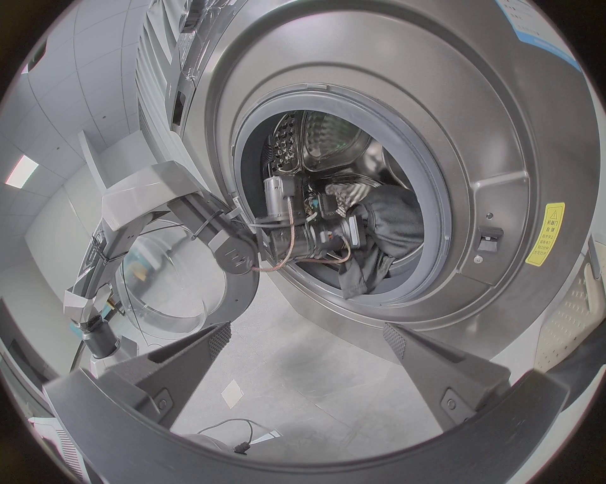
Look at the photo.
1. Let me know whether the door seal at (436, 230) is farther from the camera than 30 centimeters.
no
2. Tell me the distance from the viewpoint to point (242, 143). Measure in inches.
7.4 inches
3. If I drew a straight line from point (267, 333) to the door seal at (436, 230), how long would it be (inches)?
27.9 inches
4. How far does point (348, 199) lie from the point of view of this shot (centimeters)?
49.2 centimeters
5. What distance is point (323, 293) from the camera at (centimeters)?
34.2 centimeters
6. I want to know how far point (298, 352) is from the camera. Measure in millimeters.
522 millimeters
